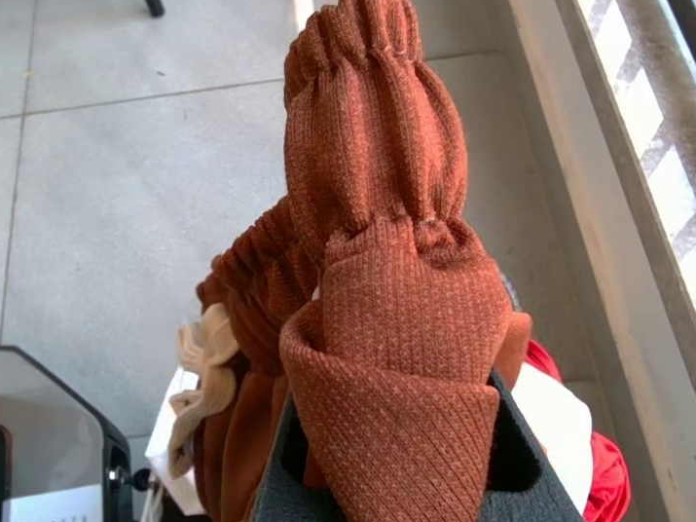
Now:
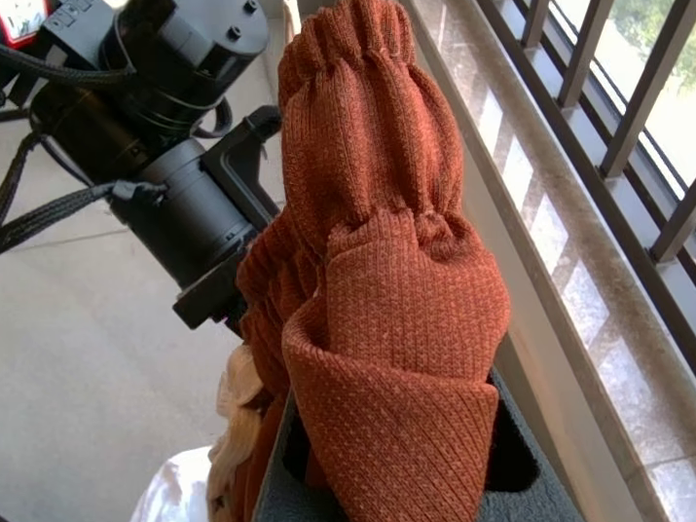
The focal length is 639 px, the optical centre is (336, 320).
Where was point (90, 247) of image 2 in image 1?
[142, 110]
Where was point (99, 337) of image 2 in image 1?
[148, 203]
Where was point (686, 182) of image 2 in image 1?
out of view
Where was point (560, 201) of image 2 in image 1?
[660, 75]
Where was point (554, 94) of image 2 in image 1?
out of view
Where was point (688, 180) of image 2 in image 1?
out of view
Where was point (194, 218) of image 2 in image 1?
moved
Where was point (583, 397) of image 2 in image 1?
[657, 296]
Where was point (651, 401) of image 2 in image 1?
out of view
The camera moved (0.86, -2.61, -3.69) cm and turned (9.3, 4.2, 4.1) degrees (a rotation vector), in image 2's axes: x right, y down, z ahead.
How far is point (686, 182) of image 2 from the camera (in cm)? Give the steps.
Same point in image 1: out of view, so can't triangulate
Depth ~ 69.5 cm
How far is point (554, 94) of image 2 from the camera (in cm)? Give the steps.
Same point in image 1: out of view, so can't triangulate
Depth ~ 82.7 cm
